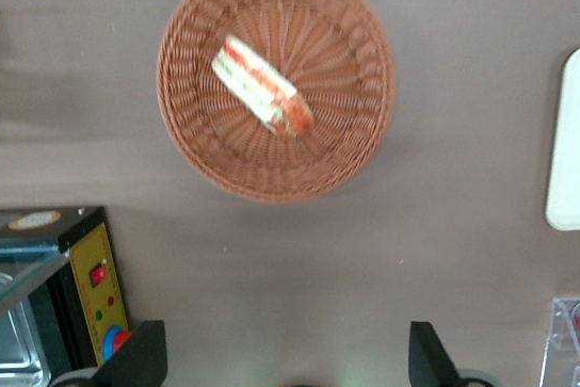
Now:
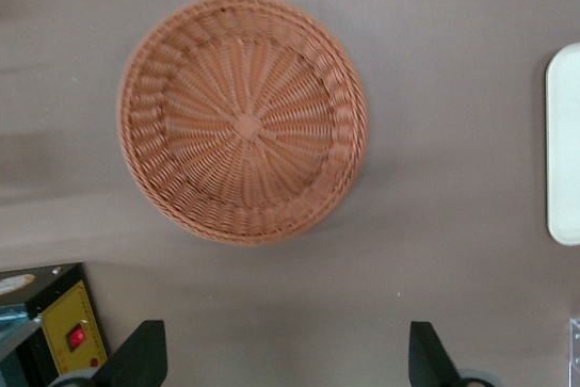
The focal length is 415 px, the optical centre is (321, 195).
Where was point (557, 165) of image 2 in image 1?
[562, 155]
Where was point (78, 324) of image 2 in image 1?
[99, 263]
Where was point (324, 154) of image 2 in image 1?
[348, 123]
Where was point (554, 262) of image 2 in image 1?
[547, 245]
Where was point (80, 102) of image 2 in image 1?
[116, 49]
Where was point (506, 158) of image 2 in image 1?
[517, 144]
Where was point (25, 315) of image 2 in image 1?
[56, 248]
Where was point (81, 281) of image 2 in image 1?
[103, 224]
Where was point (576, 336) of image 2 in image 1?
[557, 314]
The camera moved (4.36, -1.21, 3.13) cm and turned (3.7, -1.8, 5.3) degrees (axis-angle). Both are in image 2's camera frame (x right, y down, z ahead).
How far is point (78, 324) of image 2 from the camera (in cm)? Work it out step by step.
In image 1: (99, 263)
Lens distortion: small
Without the rotation = (99, 263) rotated by (-3.7, 1.8, -5.3) degrees = (121, 309)
Shift in x = 121 - 78 = 43 px
Pixels from centre = 121 - 321 = -200 px
Depth = (focal length * move right - pixels from centre * move ahead) / shift = (415 * 4.36 - (-200) * 3.13) / 43 = (1809.4 - (-626)) / 43 = 2435.4 / 43 = 56.6 cm
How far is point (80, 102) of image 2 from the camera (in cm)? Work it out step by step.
In image 1: (116, 49)
Lens distortion: small
Without the rotation = (116, 49) rotated by (-3.7, 1.8, -5.3) degrees = (125, 99)
Shift in x = 125 - 80 = 45 px
Pixels from centre = 125 - 321 = -196 px
Depth = (focal length * move right - pixels from centre * move ahead) / shift = (415 * 4.36 - (-196) * 3.13) / 45 = (1809.4 - (-613.48)) / 45 = 2422.88 / 45 = 53.8 cm
